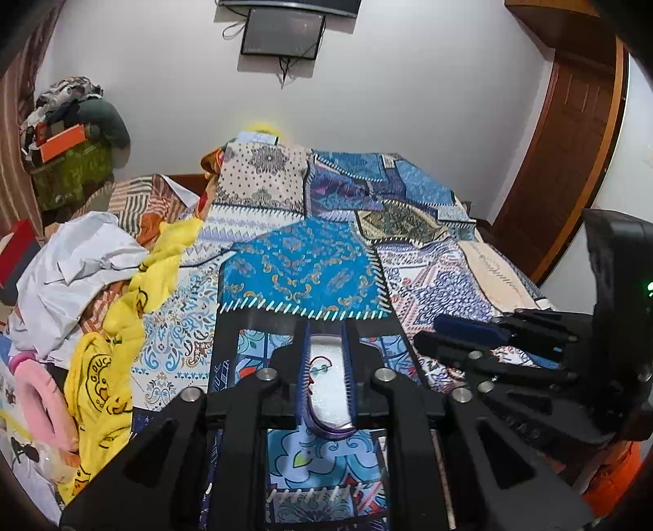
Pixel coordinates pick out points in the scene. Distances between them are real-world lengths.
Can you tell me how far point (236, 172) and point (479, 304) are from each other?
1.900 feet

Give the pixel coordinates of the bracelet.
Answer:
(316, 366)

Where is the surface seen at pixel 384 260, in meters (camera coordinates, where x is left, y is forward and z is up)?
(-0.089, 0.385, 0.005)

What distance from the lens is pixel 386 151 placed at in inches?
59.30

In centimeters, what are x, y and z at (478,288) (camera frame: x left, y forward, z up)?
(-23.6, 34.1, -3.9)

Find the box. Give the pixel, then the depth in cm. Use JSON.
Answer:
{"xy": [327, 429], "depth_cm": 17.2}

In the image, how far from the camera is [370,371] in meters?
0.081

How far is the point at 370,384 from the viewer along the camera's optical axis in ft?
0.243

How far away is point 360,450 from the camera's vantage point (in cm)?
17.6

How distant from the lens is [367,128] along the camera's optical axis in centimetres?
138.1

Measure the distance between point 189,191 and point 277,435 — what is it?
2.889ft

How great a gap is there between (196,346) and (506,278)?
0.521 meters

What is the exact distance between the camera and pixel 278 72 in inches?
41.47

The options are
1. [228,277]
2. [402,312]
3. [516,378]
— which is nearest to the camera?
[516,378]

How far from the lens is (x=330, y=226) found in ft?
1.589

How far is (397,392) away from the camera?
68mm

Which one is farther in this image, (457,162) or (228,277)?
(457,162)

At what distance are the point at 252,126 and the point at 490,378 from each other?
4.975 ft

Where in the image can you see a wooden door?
(572, 143)

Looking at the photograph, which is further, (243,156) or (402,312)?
(243,156)
